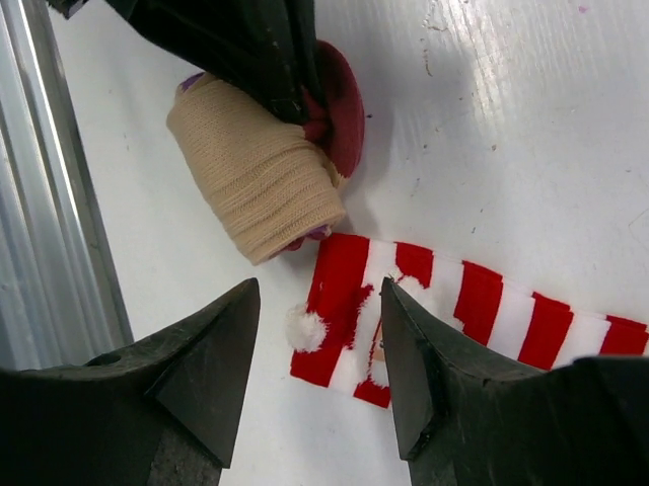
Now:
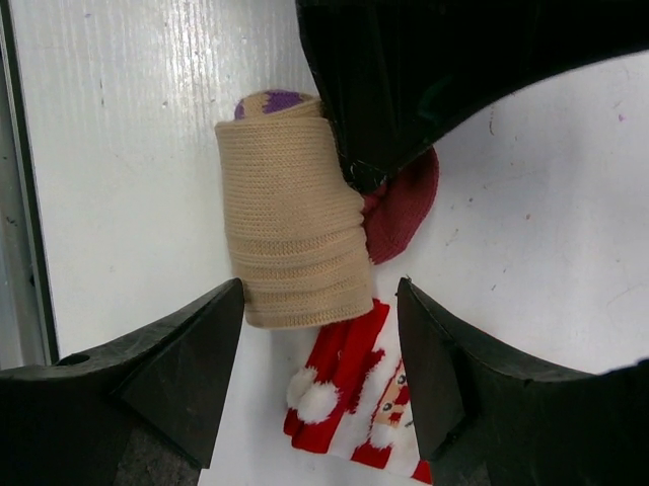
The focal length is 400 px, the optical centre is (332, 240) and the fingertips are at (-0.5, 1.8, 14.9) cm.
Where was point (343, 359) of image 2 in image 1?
[326, 291]
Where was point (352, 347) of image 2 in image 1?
[335, 279]
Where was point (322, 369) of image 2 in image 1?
[308, 300]
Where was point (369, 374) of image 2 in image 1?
[361, 309]
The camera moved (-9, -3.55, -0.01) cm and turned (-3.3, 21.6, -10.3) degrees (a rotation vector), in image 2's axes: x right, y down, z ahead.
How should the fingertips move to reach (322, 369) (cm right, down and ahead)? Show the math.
In image 1: (308, 300)
Lens distortion: small
Without the rotation = (308, 300) rotated by (3.3, -21.6, 10.3) degrees = (137, 261)
Shift in x = 137 - 322 = -185 px
Pixels from centre = 137 - 332 = -195 px
Depth = (focal length * move right - pixels from centre * move ahead) / shift = (400 * (-9) - (-195) * (-0.01)) / (-185) = (-3600 - 1.95) / (-185) = -3601.95 / (-185) = 19.5 cm
Right of the camera = (x - centre x) * depth / focal length = (322 - 332) * 19.5 / 400 = -0.5 cm
Down from the camera = (y - centre y) * depth / focal length = (369 - 240) * 19.5 / 400 = 6.3 cm
From the fingertips = (right, down, depth) - fingertips = (-0.5, 6.3, 19.5) - (-0.5, 1.8, 14.9) = (0.0, 4.5, 4.6) cm
Between the fingers? no
